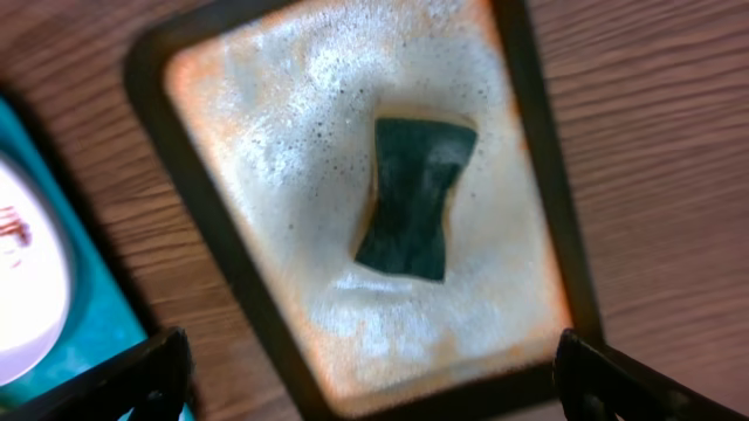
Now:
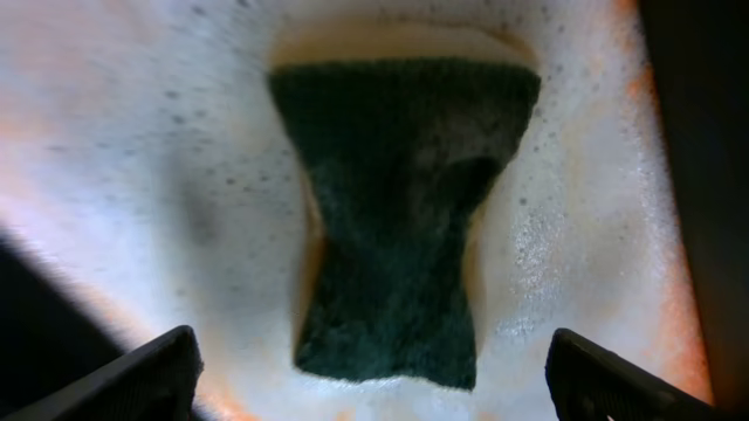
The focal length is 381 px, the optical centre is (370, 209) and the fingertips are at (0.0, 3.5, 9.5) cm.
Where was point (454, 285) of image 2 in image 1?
[438, 225]
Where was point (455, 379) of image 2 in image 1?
[433, 276]
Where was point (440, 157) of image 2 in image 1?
[438, 159]
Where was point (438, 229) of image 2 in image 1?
[434, 195]
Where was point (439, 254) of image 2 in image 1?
[433, 209]
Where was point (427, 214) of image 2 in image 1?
[430, 185]
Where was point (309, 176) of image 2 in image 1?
[378, 166]
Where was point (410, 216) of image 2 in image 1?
[423, 185]
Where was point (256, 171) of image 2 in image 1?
[349, 164]
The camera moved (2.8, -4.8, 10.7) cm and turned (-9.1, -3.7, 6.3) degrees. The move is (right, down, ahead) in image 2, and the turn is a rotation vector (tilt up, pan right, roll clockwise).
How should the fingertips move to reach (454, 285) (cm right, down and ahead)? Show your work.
In image 1: (438, 225)
Lens distortion: small
Without the rotation = (438, 225) rotated by (9.1, 3.7, -6.3) degrees = (462, 155)
Shift in y = 155 − 285 = -130 px
Pixels from centre = 155 − 209 = -54 px
Depth = (focal length × move down − pixels from centre × move ahead) / shift = (381 × (-4.8) − (-54) × 10.7) / (-130) = (-1828.8 − (-577.8)) / (-130) = -1251 / (-130) = 9.6 cm
Right of the camera = (x − centre x) × depth / focal length = (454 − 370) × 9.6 / 381 = 2.1 cm
Down from the camera = (y − centre y) × depth / focal length = (285 − 209) × 9.6 / 381 = 1.9 cm
From the fingertips = (right, down, depth) − fingertips = (2.1, 1.9, 9.6) − (0.0, 3.5, 9.5) = (2.1, -1.6, 0.1) cm
Would the fingertips close on that exact spot? maybe
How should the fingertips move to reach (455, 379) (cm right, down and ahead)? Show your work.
In image 1: (433, 276)
Lens distortion: small
Without the rotation = (433, 276) rotated by (9.1, 3.7, -6.3) degrees = (461, 207)
Shift in y = 207 − 379 = -172 px
Pixels from centre = 207 − 209 = -2 px
Depth = (focal length × move down − pixels from centre × move ahead) / shift = (381 × (-4.8) − (-2) × 10.7) / (-172) = (-1828.8 − (-21.4)) / (-172) = -1807.4 / (-172) = 10.5 cm
Right of the camera = (x − centre x) × depth / focal length = (455 − 370) × 10.5 / 381 = 2.3 cm
Down from the camera = (y − centre y) × depth / focal length = (379 − 209) × 10.5 / 381 = 4.7 cm
From the fingertips = (right, down, depth) − fingertips = (2.3, 4.7, 10.5) − (0.0, 3.5, 9.5) = (2.3, 1.2, 1.0) cm
Would the fingertips close on that exact spot? maybe
